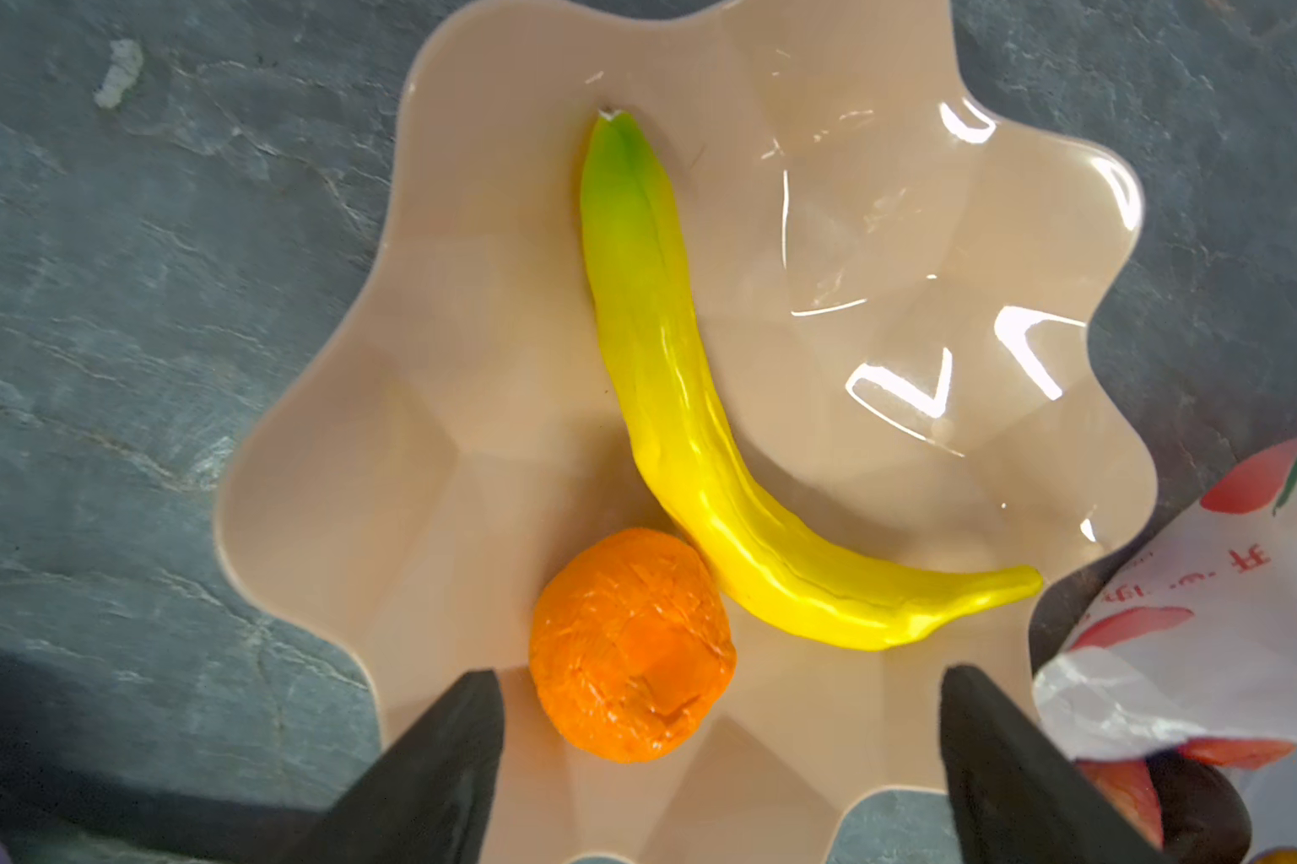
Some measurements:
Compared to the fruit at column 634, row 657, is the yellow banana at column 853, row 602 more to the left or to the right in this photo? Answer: right
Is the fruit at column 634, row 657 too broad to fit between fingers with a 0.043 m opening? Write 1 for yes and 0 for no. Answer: 1
